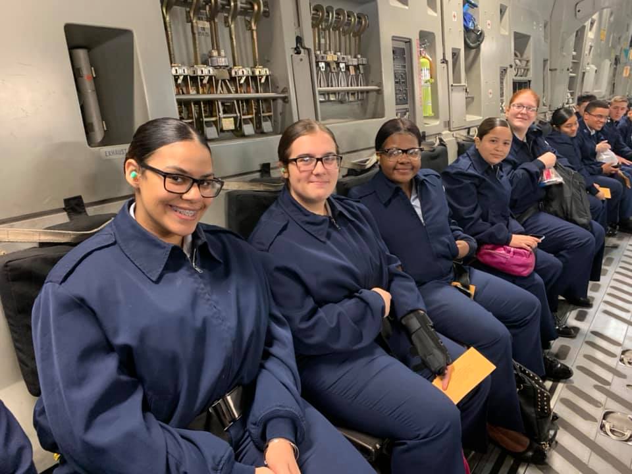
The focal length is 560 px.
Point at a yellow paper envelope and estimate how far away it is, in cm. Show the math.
Position in the image: (466, 374)
Opposite edges: (446, 394), (484, 356)
Size in the image = √((484 − 446)² + (394 − 356)²) = 54 px
Real size ≈ 15.0 cm
Distance from the camera = focal length × real size ÷ size in the image = 560 × 15.0 ÷ 54 = 155.6 cm
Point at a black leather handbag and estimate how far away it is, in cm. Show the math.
Position in the image: (535, 406)
Opposite edges: (515, 361), (548, 447)
Size in the image = √((548 − 515)² + (447 − 361)²) = 92 px
Real size ≈ 28.7 cm
Distance from the camera = focal length × real size ÷ size in the image = 560 × 28.7 ÷ 92 = 174.7 cm
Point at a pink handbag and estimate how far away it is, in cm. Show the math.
Position in the image: (507, 259)
Opposite edges: (476, 251), (534, 265)
Size in the image = √((534 − 476)² + (265 − 251)²) = 60 px
Real size ≈ 23.2 cm
Distance from the camera = focal length × real size ÷ size in the image = 560 × 23.2 ÷ 60 = 216.5 cm
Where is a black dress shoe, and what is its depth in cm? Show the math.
Position in the image: (529, 453)
Opposite edges: (500, 448), (546, 455)
Size in the image = √((546 − 500)² + (455 − 448)²) = 47 px
Real size ≈ 14.2 cm
Distance from the camera = focal length × real size ÷ size in the image = 560 × 14.2 ÷ 47 = 169.2 cm
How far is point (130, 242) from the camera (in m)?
1.184
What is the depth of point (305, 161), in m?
1.577
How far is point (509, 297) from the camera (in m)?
1.936
